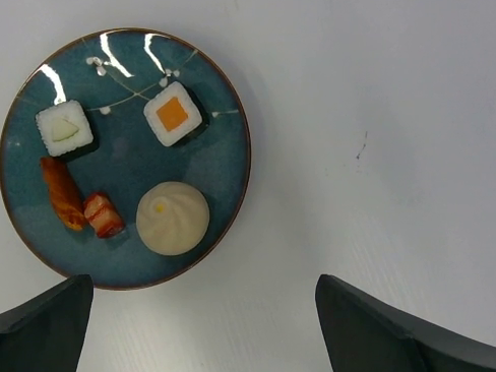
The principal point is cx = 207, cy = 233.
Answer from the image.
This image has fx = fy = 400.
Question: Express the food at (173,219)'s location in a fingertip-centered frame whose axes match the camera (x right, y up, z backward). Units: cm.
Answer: -2.3, 3.0, -14.5

